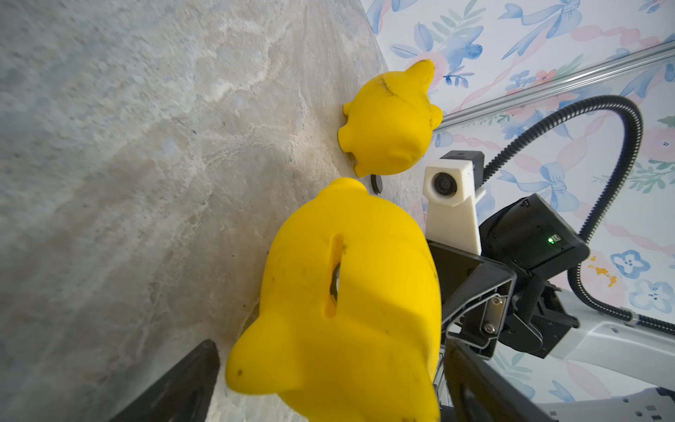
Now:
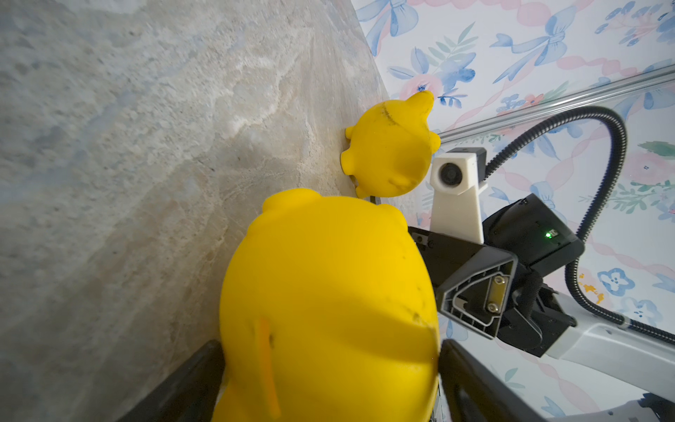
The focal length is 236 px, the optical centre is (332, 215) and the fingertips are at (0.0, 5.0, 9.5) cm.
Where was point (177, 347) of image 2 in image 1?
[158, 308]
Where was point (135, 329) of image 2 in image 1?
[110, 285]
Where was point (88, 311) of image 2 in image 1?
[57, 263]
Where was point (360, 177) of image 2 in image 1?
[359, 155]
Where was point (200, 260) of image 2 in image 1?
[181, 223]
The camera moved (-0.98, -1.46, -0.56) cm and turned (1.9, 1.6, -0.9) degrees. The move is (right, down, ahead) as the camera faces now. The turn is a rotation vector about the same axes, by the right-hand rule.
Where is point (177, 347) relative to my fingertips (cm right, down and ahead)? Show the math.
In image 1: (158, 308)
Lens distortion: small
With the camera's turn undone = (158, 308) rotated by (-1.9, -1.6, 0.9) degrees = (144, 316)
Disparity in x = 144 - 177 = -33 px
Pixels from centre = 144 - 332 = -188 px
Depth = (focal length * move right - pixels from centre * move ahead) / disparity = (236 * (-0.98) - (-188) * (-0.56)) / (-33) = (-231.28 - 105.28) / (-33) = -336.56 / (-33) = 10.2 cm
Right of the camera ~ -6.7 cm
Down from the camera ~ 5.4 cm
Offset = (right, down, depth) - fingertips = (-6.7, 5.4, 10.2) - (0.0, 5.0, 9.5) = (-6.7, 0.4, 0.7) cm
If I closed now, would that point be between the fingertips? no
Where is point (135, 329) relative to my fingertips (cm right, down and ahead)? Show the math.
In image 1: (110, 285)
Lens distortion: small
With the camera's turn undone = (110, 285) rotated by (-1.9, -1.6, 0.9) degrees = (94, 292)
Disparity in x = 94 - 135 = -41 px
Pixels from centre = 94 - 332 = -238 px
Depth = (focal length * move right - pixels from centre * move ahead) / disparity = (236 * (-0.98) - (-238) * (-0.56)) / (-41) = (-231.28 - 133.28) / (-41) = -364.56 / (-41) = 8.9 cm
Right of the camera ~ -7.4 cm
Down from the camera ~ 4.0 cm
Offset = (right, down, depth) - fingertips = (-7.4, 4.0, 8.9) - (0.0, 5.0, 9.5) = (-7.4, -1.0, -0.6) cm
If I closed now, would that point be between the fingertips? no
